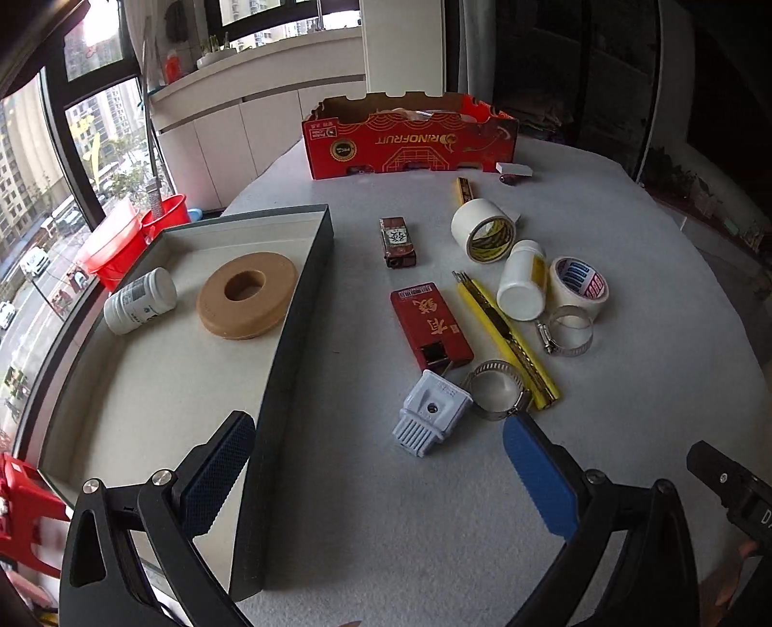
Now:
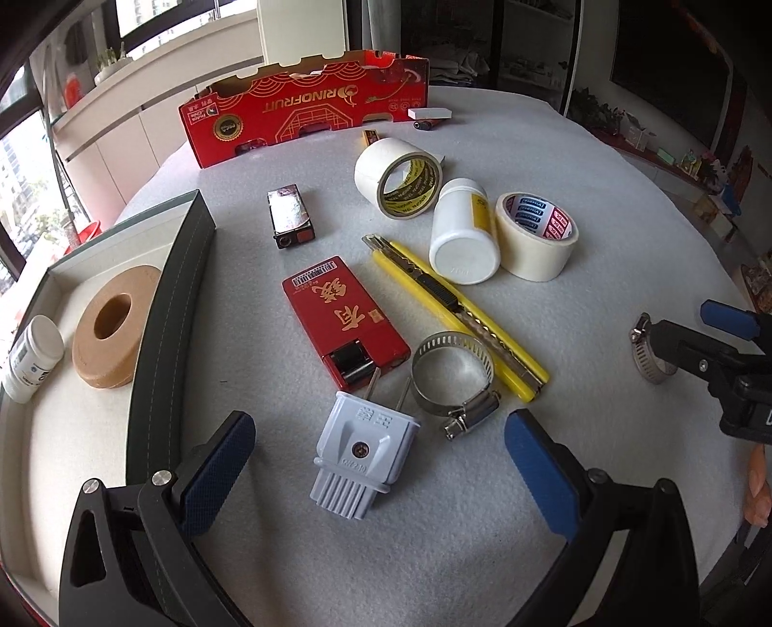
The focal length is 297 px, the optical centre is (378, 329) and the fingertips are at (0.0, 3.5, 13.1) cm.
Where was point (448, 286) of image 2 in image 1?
[505, 319]
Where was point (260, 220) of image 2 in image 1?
[370, 239]
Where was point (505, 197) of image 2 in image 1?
[559, 259]
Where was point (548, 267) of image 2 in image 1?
[581, 318]
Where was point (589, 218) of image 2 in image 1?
[627, 282]
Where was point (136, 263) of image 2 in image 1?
[262, 248]
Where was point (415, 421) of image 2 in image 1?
[470, 397]
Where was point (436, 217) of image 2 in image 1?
[506, 268]
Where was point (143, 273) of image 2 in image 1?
[276, 260]
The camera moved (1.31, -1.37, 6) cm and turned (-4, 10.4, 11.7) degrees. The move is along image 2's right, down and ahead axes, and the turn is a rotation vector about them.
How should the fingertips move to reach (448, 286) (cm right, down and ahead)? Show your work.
Same point in image 1: (505, 319)
Lens distortion: small
Corrected for the turn = (505, 319) rotated by (4, -10.4, -11.7) degrees = (440, 280)
Disparity in x = 440 - 448 = -8 px, too small to triangulate
Estimated depth ≈ 13.9 cm
Right of the camera = (x - centre x) * depth / focal length = (448 - 378) * 13.9 / 297 = 3.3 cm
Down from the camera = (y - centre y) * depth / focal length = (286 - 329) * 13.9 / 297 = -2.0 cm
Offset = (right, down, depth) - fingertips = (3.3, -2.0, 13.9) - (0.0, 3.5, 13.1) = (3.3, -5.5, 0.8) cm
Between the fingers? no
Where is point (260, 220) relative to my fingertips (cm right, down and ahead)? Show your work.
Same point in image 1: (370, 239)
Lens distortion: too large to triangulate
Estimated depth ≈ 19.0 cm
Right of the camera ≈ -8.5 cm
Down from the camera ≈ -7.8 cm
Offset = (right, down, depth) - fingertips = (-8.5, -7.8, 19.0) - (0.0, 3.5, 13.1) = (-8.5, -11.3, 5.9) cm
Between the fingers? no
